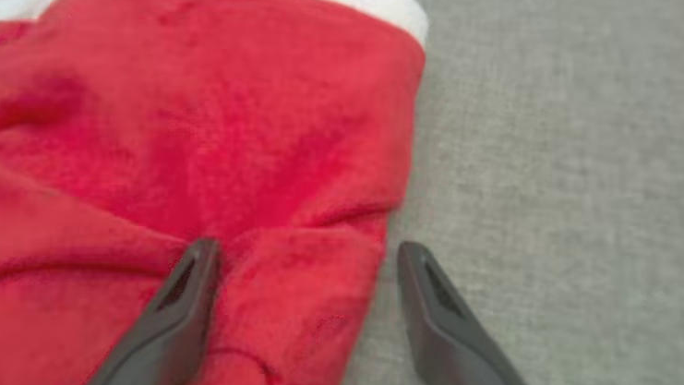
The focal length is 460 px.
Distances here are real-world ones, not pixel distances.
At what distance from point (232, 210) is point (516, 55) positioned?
4.06 inches

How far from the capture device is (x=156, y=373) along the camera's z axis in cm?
6.9

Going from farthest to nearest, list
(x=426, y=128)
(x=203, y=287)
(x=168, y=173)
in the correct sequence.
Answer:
1. (x=426, y=128)
2. (x=168, y=173)
3. (x=203, y=287)

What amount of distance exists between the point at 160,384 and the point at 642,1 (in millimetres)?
192

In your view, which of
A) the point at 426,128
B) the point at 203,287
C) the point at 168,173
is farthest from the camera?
the point at 426,128

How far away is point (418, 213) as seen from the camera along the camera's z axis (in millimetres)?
113

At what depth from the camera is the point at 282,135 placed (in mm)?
109

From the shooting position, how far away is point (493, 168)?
12.0 centimetres

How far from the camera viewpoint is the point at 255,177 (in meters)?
0.107

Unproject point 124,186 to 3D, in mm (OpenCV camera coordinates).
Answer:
(-52, -2, 105)

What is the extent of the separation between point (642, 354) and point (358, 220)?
6.3cm

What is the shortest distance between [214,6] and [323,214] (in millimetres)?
62

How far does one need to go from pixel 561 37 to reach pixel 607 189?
6.4 centimetres

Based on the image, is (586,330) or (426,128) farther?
(426,128)

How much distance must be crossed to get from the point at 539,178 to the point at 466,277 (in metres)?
0.035

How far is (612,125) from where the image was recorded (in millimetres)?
128

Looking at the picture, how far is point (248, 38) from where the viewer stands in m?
0.118

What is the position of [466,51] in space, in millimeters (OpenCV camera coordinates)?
(40, -46, 152)

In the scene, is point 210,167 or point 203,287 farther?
point 210,167

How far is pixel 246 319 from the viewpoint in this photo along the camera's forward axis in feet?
0.286

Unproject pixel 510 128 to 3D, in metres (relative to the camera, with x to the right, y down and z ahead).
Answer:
(0.046, -0.017, 0.129)

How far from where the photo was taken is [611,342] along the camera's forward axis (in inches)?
3.59

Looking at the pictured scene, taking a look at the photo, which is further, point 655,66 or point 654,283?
point 655,66
